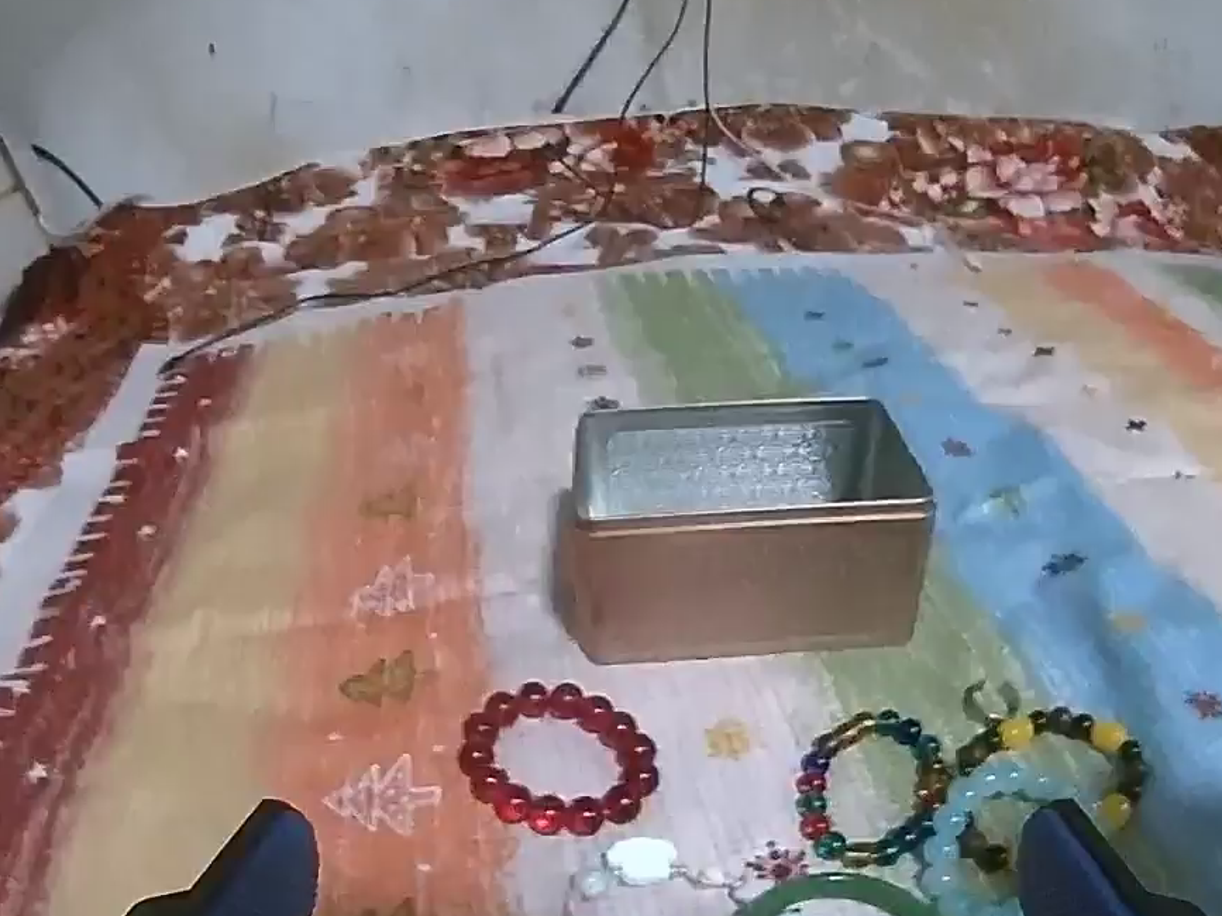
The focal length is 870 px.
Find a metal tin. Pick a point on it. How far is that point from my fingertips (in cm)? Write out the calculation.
Where the fingertips would meet: pixel (664, 798), depth: about 13.1 cm
Metal tin: pixel (709, 527), depth: about 32.6 cm
Ahead = object depth - fingertip depth = 32.6 - 13.1 = 19.5 cm
Right of the fingertips: about 1.7 cm
Down from the fingertips: about -5.2 cm
Total distance = sqrt(ahead^2 + right^2 + down^2) = sqrt(19.5^2 + 1.7^2 + (-5.2)^2) = 20.3 cm
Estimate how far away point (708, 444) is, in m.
0.411
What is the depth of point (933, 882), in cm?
26.8
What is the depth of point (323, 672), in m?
0.361
